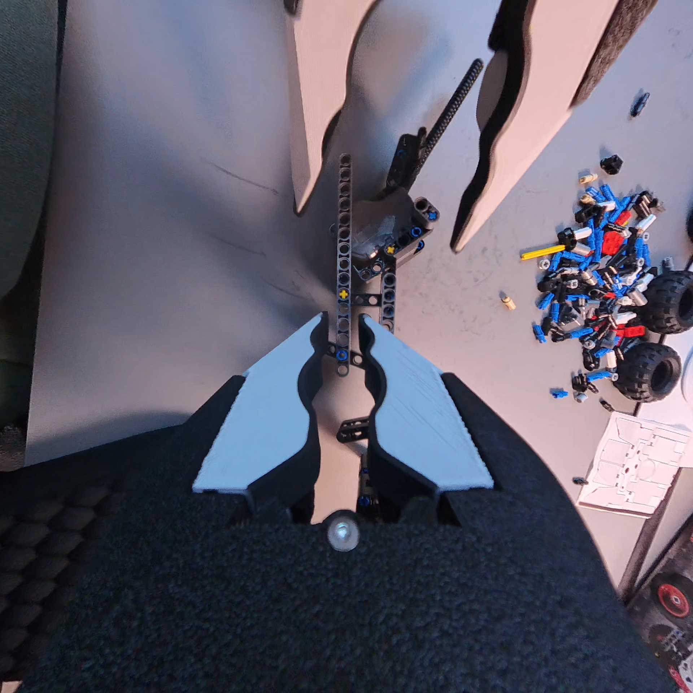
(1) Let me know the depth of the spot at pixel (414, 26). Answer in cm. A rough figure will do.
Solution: 17 cm
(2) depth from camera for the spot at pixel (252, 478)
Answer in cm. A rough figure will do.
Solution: 6 cm
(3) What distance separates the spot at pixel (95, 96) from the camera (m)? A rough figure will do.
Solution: 0.14 m
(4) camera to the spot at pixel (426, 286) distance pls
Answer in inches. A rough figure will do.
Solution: 8 in
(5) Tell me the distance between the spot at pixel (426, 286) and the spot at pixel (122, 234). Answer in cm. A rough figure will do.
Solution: 19 cm
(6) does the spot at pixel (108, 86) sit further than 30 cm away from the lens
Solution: no
